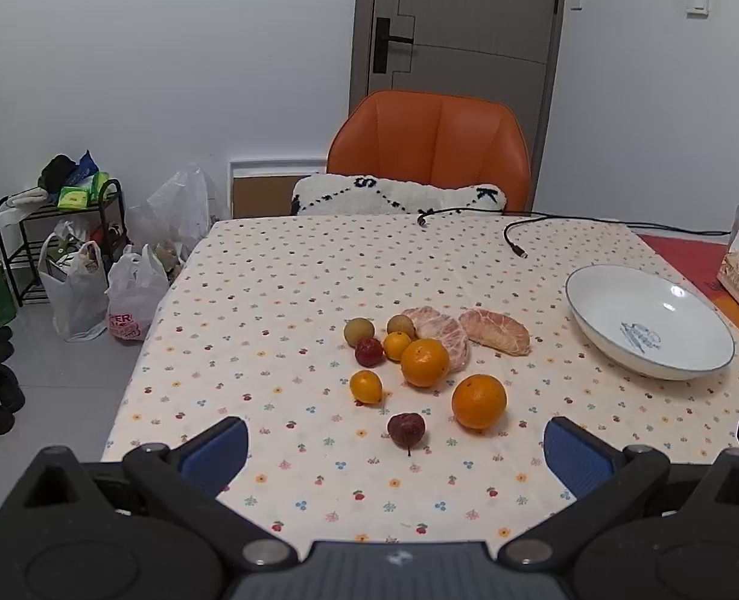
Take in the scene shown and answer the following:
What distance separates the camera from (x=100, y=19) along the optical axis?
1.319m

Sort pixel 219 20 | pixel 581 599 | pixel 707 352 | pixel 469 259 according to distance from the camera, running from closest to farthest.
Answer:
1. pixel 581 599
2. pixel 707 352
3. pixel 469 259
4. pixel 219 20

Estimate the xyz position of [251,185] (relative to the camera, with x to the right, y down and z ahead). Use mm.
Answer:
(-473, -456, 1713)

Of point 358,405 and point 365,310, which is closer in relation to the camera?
point 358,405

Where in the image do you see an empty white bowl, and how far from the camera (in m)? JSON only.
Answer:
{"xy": [649, 322], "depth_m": 0.444}

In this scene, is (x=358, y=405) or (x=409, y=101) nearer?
(x=358, y=405)

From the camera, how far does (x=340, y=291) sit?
0.485 metres

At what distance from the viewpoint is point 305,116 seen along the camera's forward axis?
1.702 m

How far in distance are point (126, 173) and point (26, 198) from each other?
1.563 feet

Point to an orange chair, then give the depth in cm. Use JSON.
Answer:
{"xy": [431, 144], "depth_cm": 103.6}

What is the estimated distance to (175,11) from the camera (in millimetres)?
1382

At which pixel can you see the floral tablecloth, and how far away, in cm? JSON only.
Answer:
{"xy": [295, 286], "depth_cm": 49.1}

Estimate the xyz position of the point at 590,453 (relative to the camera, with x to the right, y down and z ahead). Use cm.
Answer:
(5.8, 4.0, 10.3)

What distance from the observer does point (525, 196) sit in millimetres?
935

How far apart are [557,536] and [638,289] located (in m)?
0.513

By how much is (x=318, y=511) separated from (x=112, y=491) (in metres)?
0.199

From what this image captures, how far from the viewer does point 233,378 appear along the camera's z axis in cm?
35.8

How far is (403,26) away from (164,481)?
1.843 meters

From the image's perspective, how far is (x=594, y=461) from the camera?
10.0cm

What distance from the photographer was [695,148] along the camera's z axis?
3.195ft
